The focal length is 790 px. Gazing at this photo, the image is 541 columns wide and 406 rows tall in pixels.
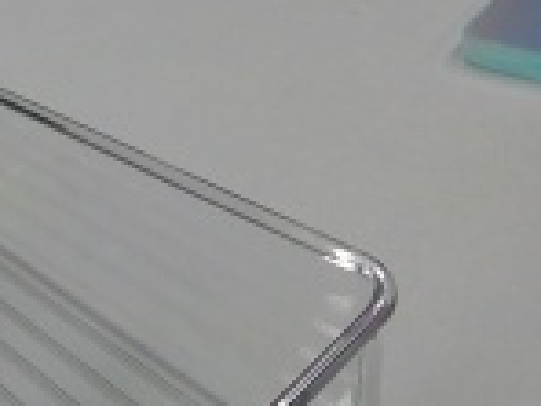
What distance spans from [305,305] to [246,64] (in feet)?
0.45

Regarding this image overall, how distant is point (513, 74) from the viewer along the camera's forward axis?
1.011 feet

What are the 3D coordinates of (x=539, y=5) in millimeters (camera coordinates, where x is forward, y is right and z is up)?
(328, 102, 76)

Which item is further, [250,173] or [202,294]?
[250,173]

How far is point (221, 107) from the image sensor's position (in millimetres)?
310

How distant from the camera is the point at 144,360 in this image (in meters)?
0.22

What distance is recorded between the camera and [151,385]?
0.21 m

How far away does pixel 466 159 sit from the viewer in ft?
0.89

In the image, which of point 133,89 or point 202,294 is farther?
point 133,89

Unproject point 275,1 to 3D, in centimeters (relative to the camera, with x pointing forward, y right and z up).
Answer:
(37.5, 0.1, 9.3)

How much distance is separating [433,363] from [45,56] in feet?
0.77

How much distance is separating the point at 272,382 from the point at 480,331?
0.184ft

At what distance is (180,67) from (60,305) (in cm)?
13.9

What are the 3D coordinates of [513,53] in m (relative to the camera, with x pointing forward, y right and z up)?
(0.306, 0.086, 0.054)

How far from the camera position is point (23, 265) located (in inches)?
9.82

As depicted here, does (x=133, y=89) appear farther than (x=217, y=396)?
Yes

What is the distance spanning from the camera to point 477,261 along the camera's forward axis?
0.24m

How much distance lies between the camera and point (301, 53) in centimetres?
33.7

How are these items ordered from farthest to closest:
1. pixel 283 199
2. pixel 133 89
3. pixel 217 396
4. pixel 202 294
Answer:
1. pixel 133 89
2. pixel 283 199
3. pixel 202 294
4. pixel 217 396

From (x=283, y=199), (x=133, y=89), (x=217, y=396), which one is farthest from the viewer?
(x=133, y=89)

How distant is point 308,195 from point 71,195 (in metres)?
0.08

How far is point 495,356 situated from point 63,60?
23.3 cm

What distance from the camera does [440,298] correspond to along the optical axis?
0.23 metres
